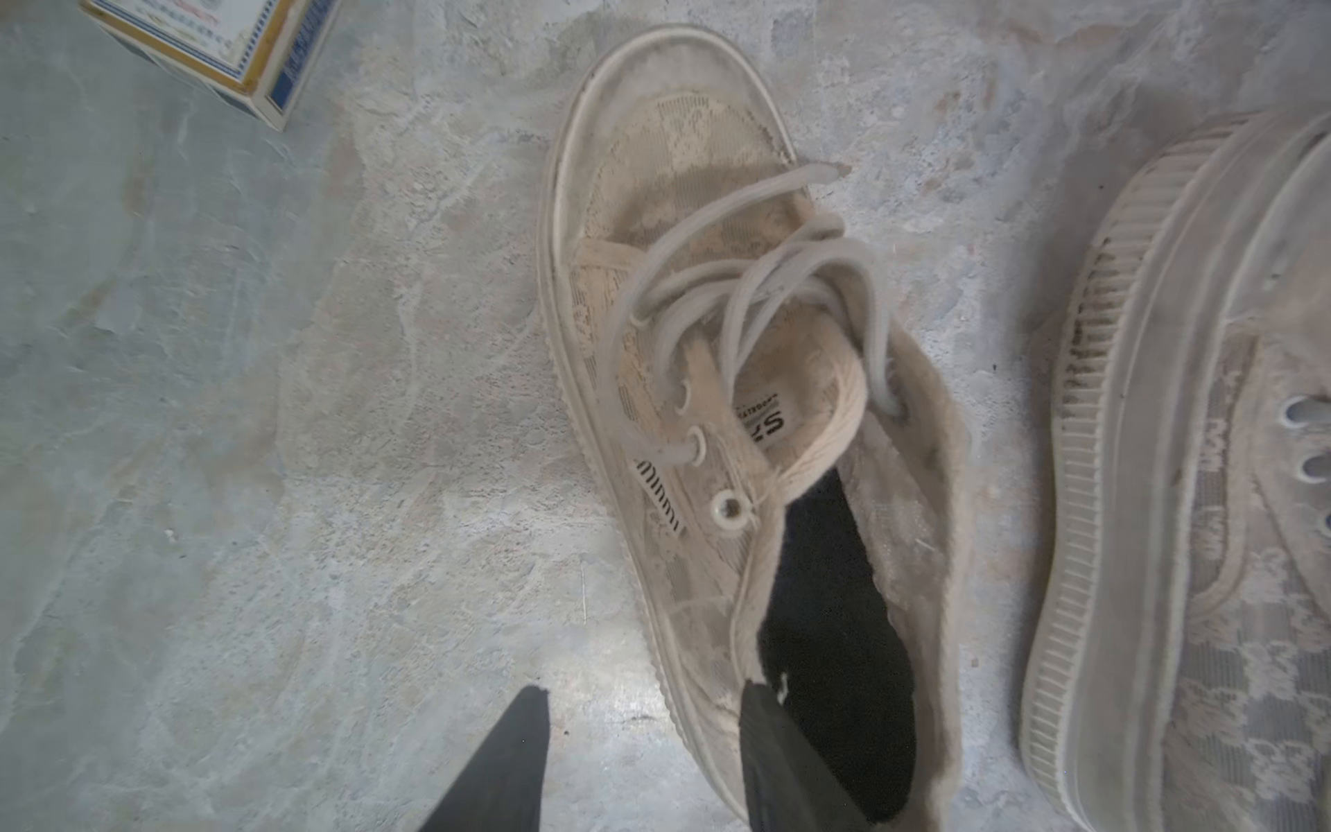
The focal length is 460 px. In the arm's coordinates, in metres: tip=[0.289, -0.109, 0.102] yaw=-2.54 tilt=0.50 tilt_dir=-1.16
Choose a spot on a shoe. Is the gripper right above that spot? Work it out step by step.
Shoe: at (1176, 700)
Where the gripper would land: (623, 578)
Offset right in the image ≈ 0.195 m
Offset up in the image ≈ -0.037 m
Image right, in the arm's axes = (cos(yaw), sin(yaw)) = (cos(-2.54), sin(-2.54)) = (-0.824, -0.566)
Image up, in the arm's axes = (-sin(yaw), cos(yaw)) = (0.566, -0.824)
Move = offset right × image right + offset up × image up = 0.195 × (-0.824, -0.566) + (-0.037) × (0.566, -0.824) = (-0.182, -0.080) m
Target = tip + move = (0.289, -0.109) + (-0.182, -0.080) = (0.107, -0.189) m
Distance to move = √((-0.182)² + (-0.080)²) = 0.199 m
Lined up (within 0.02 m)? 0.199 ≥ 0.02, so no
